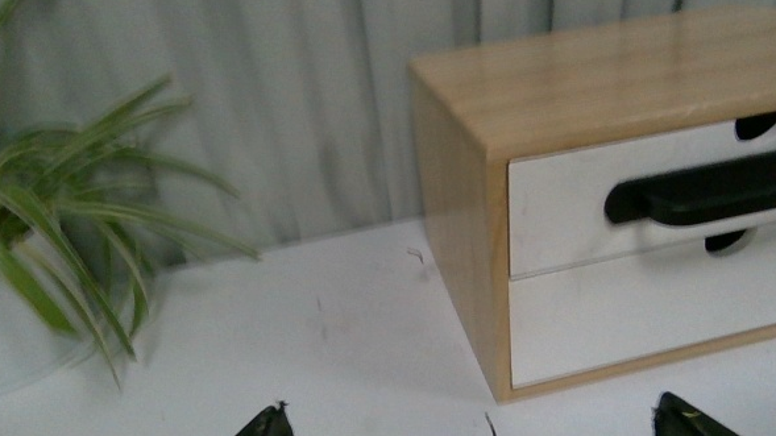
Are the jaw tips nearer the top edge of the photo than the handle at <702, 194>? No.
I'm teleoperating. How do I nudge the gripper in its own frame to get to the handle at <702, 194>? 16.3 centimetres to the right, 3.6 centimetres down, 21.4 centimetres forward.
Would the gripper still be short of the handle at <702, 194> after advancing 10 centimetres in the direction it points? Yes.
